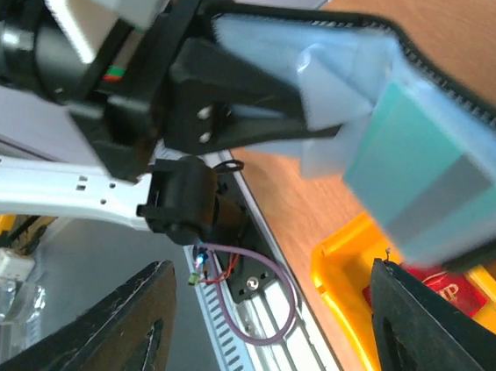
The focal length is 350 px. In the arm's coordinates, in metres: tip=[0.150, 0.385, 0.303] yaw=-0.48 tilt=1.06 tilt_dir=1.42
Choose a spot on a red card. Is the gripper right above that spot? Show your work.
Red card: at (455, 288)
Where the gripper would land: (431, 331)
Error right in the image ≈ 0.029 m
Error up in the image ≈ 0.033 m
Image right, in the arm's axes = (cos(yaw), sin(yaw)) = (cos(-0.48), sin(-0.48)) = (0.887, -0.462)
Image up, in the arm's axes = (-sin(yaw), cos(yaw)) = (0.462, 0.887)
Move = error right · image right + error up · image up = 0.029 · (0.887, -0.462) + 0.033 · (0.462, 0.887) = (0.041, 0.016) m
Target = tip + move = (0.150, 0.385) + (0.041, 0.016) = (0.191, 0.401) m
Distance to move = √(0.041² + 0.016²) = 0.044 m
Lined up (within 0.02 m)? 0.044 ≥ 0.02, so no
